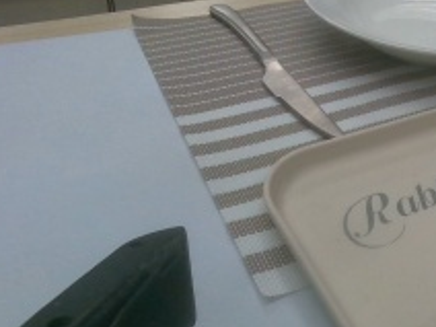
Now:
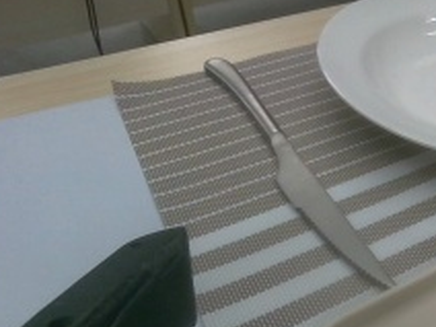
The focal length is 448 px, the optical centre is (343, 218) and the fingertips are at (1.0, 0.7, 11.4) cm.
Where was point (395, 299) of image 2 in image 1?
[349, 145]
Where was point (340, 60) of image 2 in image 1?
out of view
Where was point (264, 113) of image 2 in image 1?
[257, 41]
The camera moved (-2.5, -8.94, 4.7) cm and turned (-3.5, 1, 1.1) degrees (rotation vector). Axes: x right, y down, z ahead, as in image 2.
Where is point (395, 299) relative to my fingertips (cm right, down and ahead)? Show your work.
Match in image 1: (349, 145)
Lens distortion: small
Corrected for the turn = (349, 145) rotated by (3.5, -1, -1.1) degrees = (340, 117)
Shift in y = 117 − 299 = -182 px
Pixels from centre = 117 − 218 = -101 px
Depth = (focal length × move down − pixels from centre × move ahead) ÷ shift = (448 × (-8.94) − (-101) × 4.7) ÷ (-182) = (-4005.12 − (-474.7)) ÷ (-182) = -3530.42 ÷ (-182) = 19.4 cm
Right of the camera = (x − centre x) × depth ÷ focal length = (395 − 343) × 19.4 ÷ 448 = 2.3 cm
Down from the camera = (y − centre y) × depth ÷ focal length = (299 − 218) × 19.4 ÷ 448 = 3.5 cm
Offset = (right, down, depth) − fingertips = (2.3, 3.5, 19.4) − (1.0, 0.7, 11.4) = (1.3, 2.8, 8.0) cm
Is that point where the fingertips would close? no
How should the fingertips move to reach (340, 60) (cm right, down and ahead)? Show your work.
Match in image 1: out of view, so can't triangulate
Depth by eye ≈ 28.1 cm
Right of the camera = (x − centre x) × depth ÷ focal length = (340 − 343) × 28.1 ÷ 448 = -0.2 cm
Down from the camera = (y − centre y) × depth ÷ focal length = (60 − 218) × 28.1 ÷ 448 = -9.9 cm
Offset = (right, down, depth) − fingertips = (-0.2, -9.9, 28.1) − (1.0, 0.7, 11.4) = (-1.2, -10.6, 16.7) cm
Is that point where the fingertips would close? no
